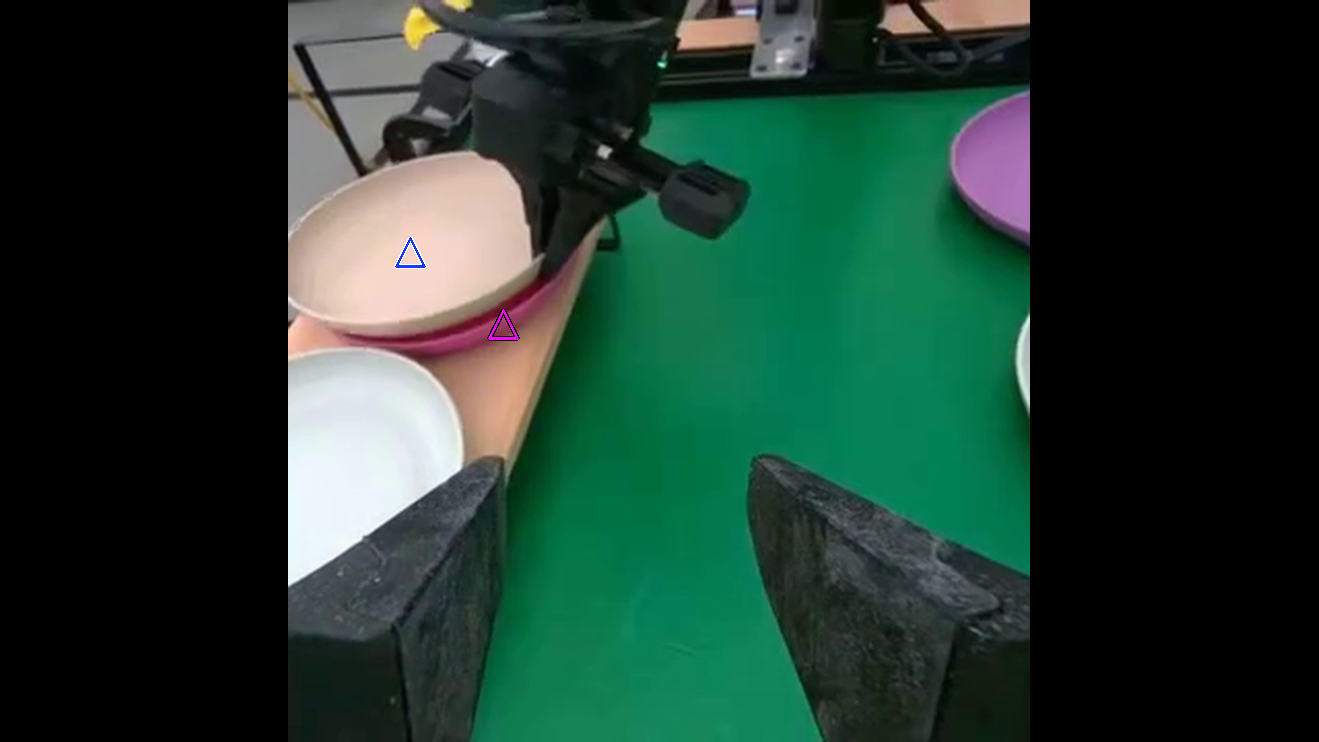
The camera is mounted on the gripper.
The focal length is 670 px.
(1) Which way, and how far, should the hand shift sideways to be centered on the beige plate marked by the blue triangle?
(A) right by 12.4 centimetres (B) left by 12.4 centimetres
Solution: B
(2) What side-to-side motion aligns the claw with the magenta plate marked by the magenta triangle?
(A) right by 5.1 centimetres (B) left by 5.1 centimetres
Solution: B
